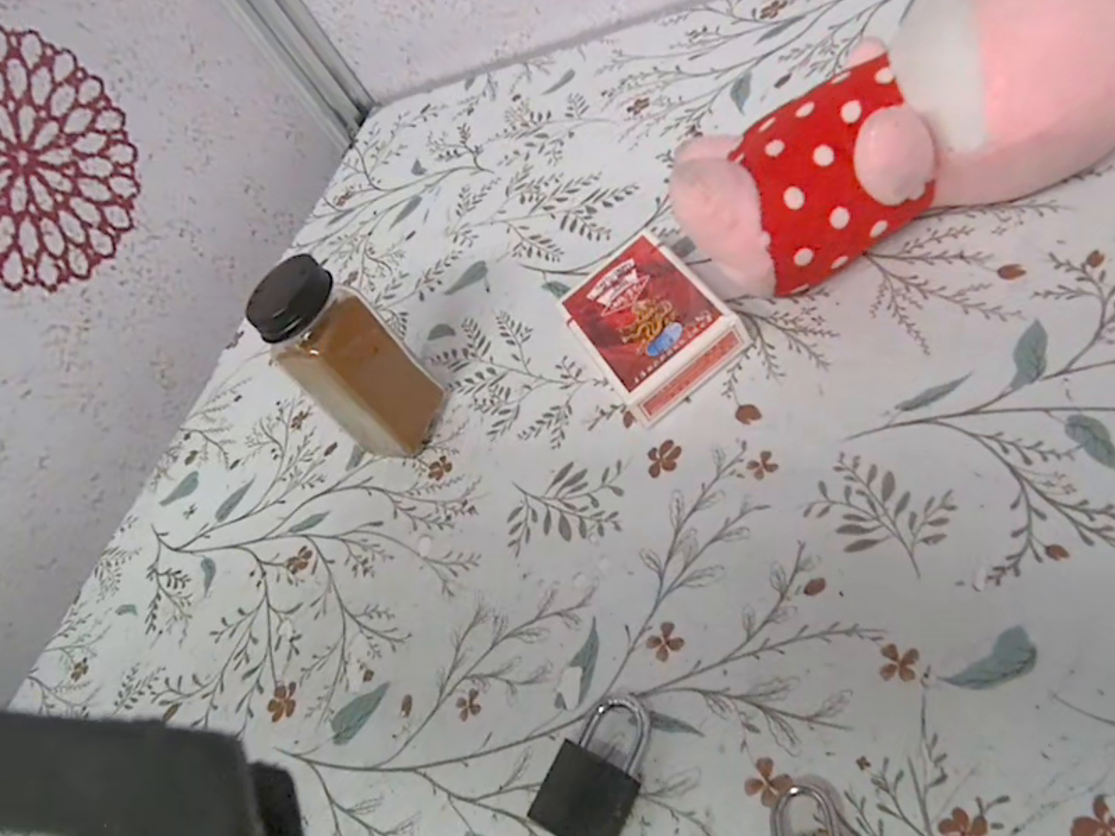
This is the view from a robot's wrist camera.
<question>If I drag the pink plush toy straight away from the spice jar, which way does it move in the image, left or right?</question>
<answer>right</answer>
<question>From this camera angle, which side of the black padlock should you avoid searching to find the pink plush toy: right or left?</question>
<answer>left</answer>
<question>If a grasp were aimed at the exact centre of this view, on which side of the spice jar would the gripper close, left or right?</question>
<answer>right</answer>
